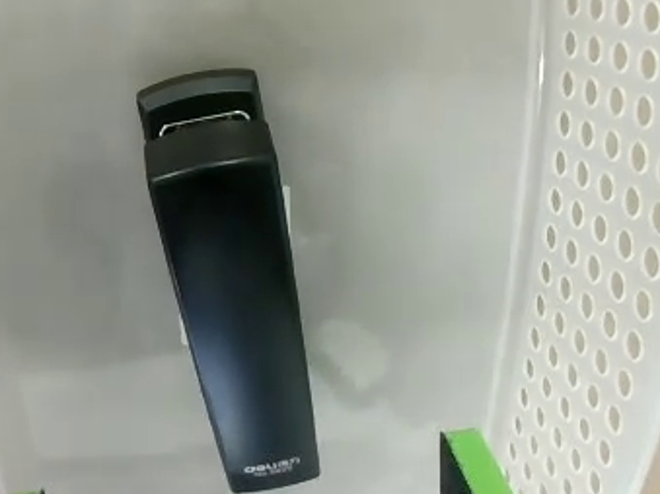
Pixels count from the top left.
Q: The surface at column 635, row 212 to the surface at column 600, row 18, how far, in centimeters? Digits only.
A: 5.3
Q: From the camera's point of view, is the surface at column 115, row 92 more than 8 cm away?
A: Yes.
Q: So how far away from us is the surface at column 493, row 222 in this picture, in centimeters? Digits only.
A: 22.2
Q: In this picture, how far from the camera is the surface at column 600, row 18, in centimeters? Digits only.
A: 17.7
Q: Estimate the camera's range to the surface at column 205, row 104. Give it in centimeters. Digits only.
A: 17.5
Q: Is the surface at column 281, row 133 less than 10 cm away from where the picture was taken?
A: No.
